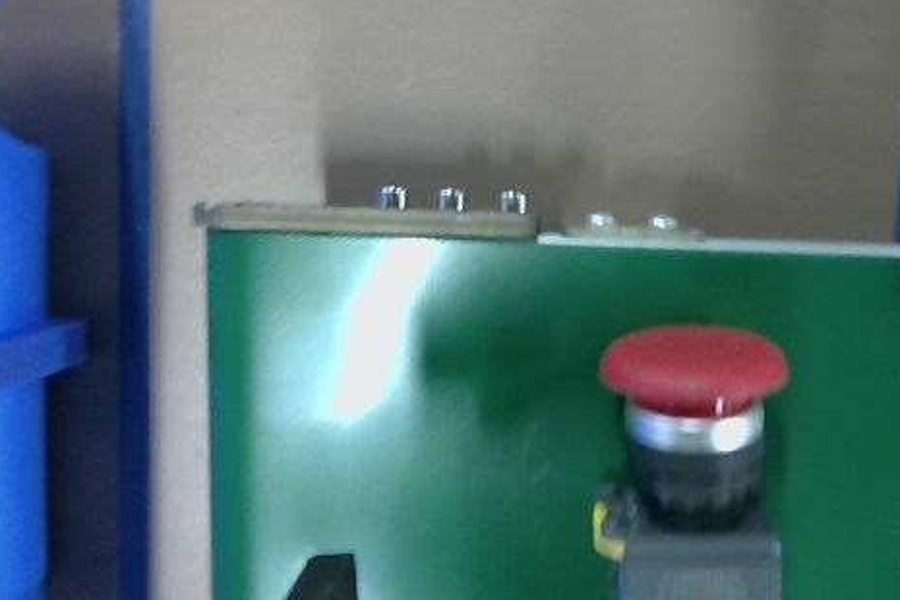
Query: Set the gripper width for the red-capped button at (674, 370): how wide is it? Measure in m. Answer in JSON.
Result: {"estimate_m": 0.021}
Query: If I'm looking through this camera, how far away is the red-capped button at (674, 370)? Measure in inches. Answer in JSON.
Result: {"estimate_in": 8.1}
